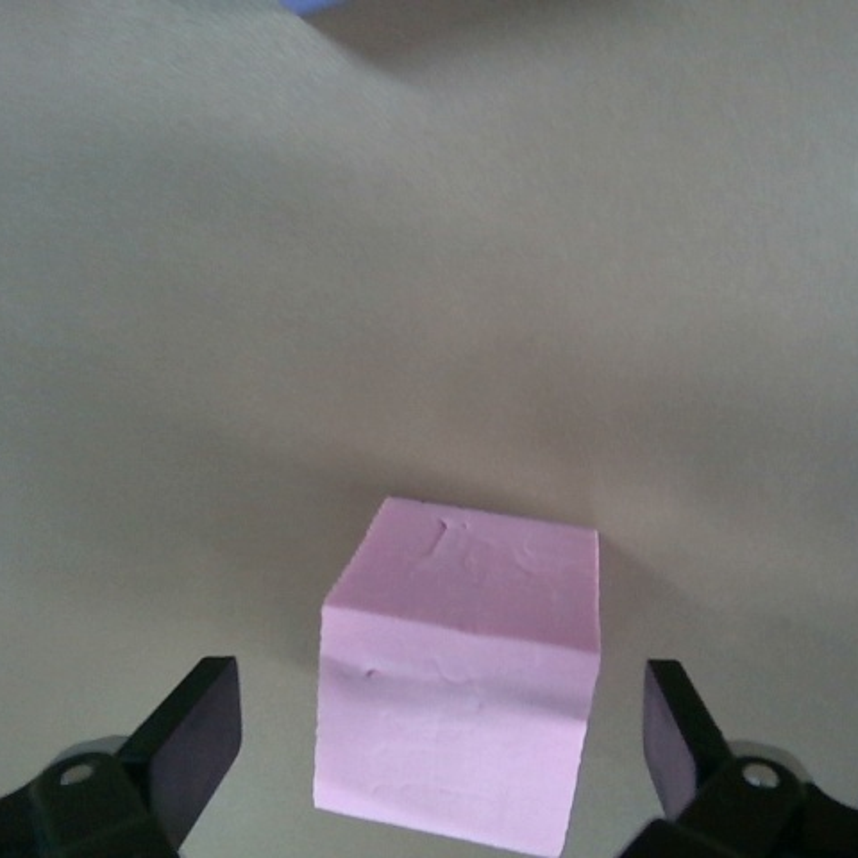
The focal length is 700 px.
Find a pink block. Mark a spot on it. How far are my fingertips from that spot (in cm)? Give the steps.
Where the fingertips would meet: pixel (441, 698), depth ≈ 16.4 cm
Pink block: pixel (462, 647), depth ≈ 14.7 cm
Forward = object depth − fingertip depth = 14.7 − 16.4 = -1.7 cm
Right of the fingertips ≈ 0.6 cm
Down from the fingertips ≈ -1.7 cm
Distance = √(forward² + right² + down²) = √((-1.7)² + 0.6² + (-1.7)²) = 2.5 cm
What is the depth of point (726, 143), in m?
0.165
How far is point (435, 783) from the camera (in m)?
0.158
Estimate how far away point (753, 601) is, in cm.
20.1
